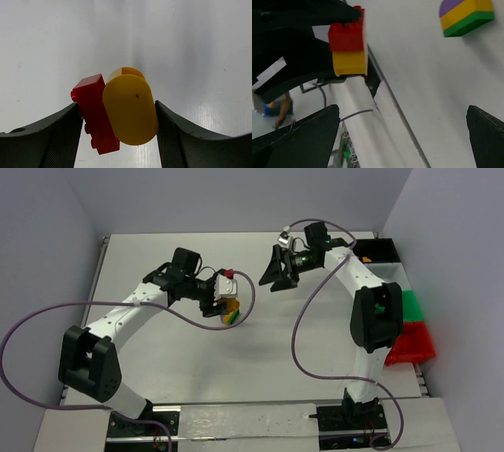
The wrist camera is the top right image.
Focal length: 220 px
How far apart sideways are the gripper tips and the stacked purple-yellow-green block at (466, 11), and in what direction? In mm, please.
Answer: 71 right
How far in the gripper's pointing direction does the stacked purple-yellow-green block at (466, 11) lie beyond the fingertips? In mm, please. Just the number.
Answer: 154
